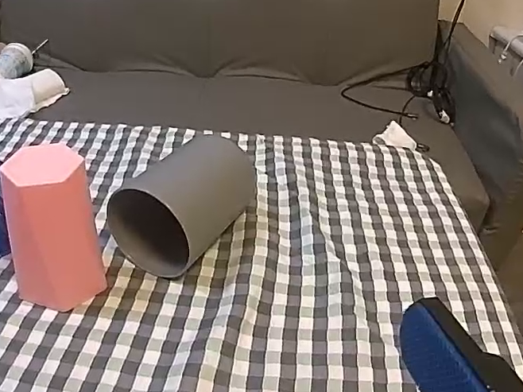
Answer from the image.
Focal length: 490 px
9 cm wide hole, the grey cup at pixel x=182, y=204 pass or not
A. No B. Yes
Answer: B
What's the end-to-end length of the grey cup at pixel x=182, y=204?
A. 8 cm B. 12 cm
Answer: B
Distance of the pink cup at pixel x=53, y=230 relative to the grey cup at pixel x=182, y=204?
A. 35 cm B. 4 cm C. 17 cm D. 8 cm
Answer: D
